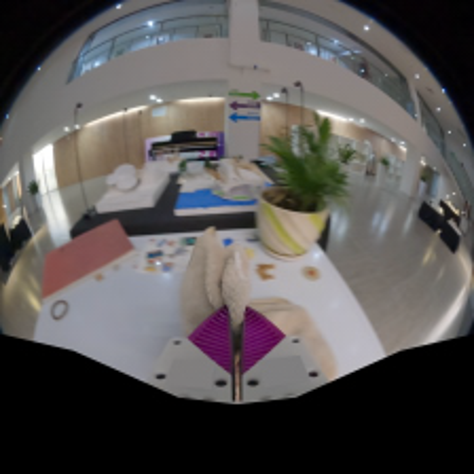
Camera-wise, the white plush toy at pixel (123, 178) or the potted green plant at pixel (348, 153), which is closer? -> white plush toy
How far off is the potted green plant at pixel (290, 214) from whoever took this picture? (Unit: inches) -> 14.5
